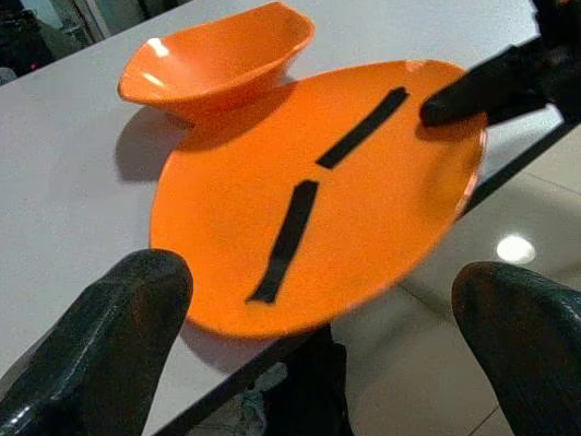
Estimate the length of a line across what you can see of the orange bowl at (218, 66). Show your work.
Actual size ≈ 16.5 cm
Opposite edges: (120, 95), (310, 39)
Size in pixels = sqrt((310 - 120)^2 + (95 - 39)^2) = 198 px
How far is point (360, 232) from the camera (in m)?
0.245
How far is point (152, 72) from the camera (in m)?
0.437
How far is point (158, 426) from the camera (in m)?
0.199
